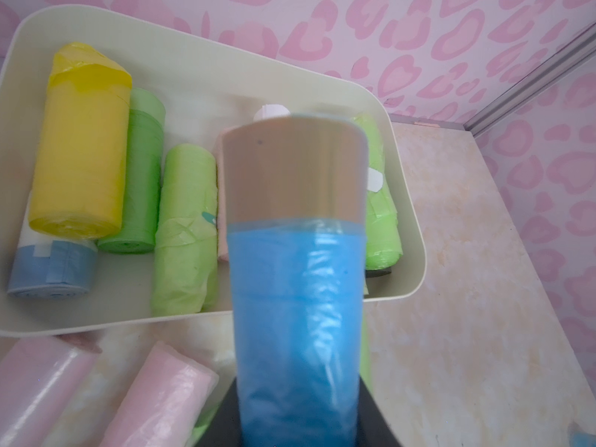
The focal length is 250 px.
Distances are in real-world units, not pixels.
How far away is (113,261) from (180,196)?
81 mm

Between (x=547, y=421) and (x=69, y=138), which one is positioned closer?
(x=69, y=138)

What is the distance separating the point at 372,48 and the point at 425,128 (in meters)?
0.21

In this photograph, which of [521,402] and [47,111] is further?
[521,402]

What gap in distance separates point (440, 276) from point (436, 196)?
5.36 inches

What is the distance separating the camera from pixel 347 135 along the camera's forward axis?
0.06 meters

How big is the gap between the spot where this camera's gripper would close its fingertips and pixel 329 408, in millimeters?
39

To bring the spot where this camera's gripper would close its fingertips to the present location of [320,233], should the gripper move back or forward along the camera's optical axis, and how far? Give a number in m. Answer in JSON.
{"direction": "back", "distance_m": 0.037}

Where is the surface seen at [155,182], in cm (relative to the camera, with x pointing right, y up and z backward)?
(-12.9, 3.5, -22.7)

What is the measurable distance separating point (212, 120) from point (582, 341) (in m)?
0.73

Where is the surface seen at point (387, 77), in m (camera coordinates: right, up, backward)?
(0.147, 0.223, -0.407)

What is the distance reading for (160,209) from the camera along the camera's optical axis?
0.22 m

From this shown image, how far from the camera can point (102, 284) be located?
212mm

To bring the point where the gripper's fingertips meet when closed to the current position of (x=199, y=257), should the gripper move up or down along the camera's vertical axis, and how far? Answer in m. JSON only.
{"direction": "up", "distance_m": 0.023}

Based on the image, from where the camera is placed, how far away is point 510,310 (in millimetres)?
404

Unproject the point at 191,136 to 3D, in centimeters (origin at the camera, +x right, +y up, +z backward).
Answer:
(-12.5, 9.6, -29.3)

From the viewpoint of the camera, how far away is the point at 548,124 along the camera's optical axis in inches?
19.08

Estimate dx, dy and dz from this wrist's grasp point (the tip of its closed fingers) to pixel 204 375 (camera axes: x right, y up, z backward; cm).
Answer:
(-7.0, -5.6, -9.2)

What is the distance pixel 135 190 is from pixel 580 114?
70.2cm

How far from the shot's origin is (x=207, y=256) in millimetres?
214

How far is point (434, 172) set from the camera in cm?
45.3

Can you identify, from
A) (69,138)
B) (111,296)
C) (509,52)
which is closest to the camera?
(69,138)

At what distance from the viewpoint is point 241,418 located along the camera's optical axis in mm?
62

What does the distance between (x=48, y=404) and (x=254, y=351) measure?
189 millimetres

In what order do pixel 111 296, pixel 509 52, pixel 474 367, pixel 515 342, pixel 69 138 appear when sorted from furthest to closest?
pixel 509 52, pixel 515 342, pixel 474 367, pixel 111 296, pixel 69 138

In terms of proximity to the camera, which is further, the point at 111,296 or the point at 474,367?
the point at 474,367

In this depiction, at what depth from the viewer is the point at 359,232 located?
0.217ft
